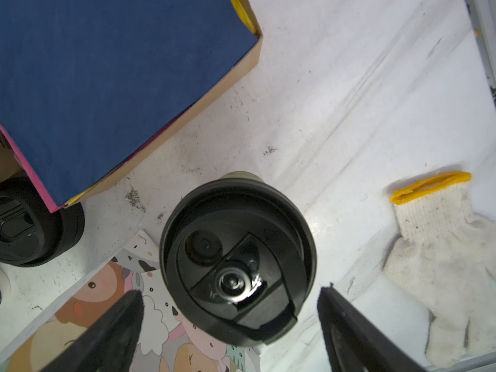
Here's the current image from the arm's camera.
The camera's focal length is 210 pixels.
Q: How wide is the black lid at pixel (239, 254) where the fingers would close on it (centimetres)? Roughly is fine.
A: 7 centimetres
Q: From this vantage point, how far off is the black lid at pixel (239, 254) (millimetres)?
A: 96 millimetres
